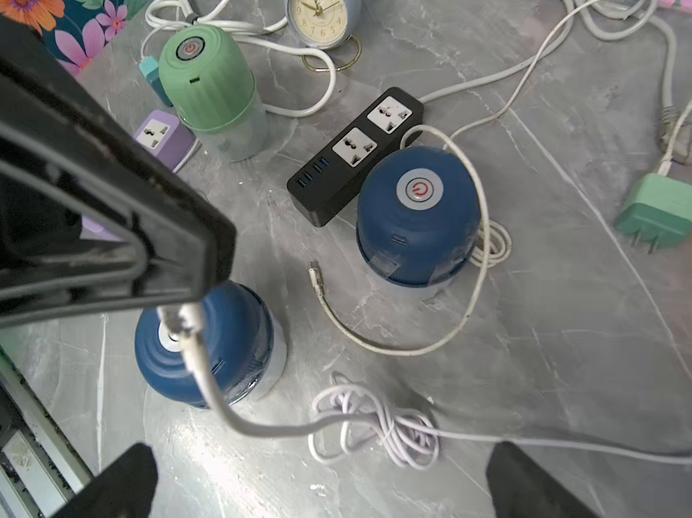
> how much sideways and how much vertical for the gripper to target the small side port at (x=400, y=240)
The sideways and vertical offset from the gripper's axis to the small side port at (x=400, y=240) is 2.1 inches to the right and 0.3 inches up.
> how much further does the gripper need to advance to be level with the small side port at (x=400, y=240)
Ignoring sideways offset, the small side port at (x=400, y=240) is ahead of the fingertips along the gripper's pointing direction by 5.4 inches.
